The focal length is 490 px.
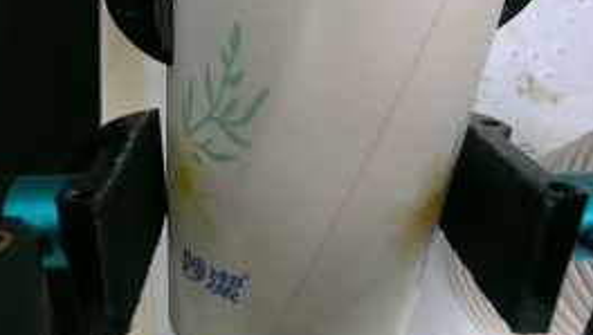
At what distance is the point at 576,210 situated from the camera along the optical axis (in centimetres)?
6.4

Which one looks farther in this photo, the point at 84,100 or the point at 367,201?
the point at 84,100

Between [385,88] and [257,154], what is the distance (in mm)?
18

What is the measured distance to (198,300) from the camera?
0.075 m

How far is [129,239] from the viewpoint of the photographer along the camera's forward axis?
0.069 m

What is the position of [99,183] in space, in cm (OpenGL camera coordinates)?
(-2.5, -0.2, -6.1)

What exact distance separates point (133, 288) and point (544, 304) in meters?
0.058

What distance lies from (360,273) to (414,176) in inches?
0.61

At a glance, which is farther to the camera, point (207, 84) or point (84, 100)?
point (84, 100)

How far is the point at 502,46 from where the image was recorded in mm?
237

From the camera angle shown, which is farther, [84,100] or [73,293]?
[84,100]

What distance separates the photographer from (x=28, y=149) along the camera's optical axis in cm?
29.5

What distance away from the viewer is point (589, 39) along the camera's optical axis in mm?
250

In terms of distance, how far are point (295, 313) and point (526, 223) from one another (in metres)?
0.034

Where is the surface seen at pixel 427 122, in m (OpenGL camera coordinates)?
(0.017, 0.006, -0.063)

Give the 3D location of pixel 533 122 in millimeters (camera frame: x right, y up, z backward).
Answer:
(106, 20, -227)

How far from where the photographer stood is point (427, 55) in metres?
0.059

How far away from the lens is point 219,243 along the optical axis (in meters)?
0.069

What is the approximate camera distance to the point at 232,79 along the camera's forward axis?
0.196 feet

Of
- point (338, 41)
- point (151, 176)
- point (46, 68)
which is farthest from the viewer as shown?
point (46, 68)

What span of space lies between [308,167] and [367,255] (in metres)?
0.016

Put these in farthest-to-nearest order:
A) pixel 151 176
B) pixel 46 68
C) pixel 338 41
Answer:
1. pixel 46 68
2. pixel 151 176
3. pixel 338 41

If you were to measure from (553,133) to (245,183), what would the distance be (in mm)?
204
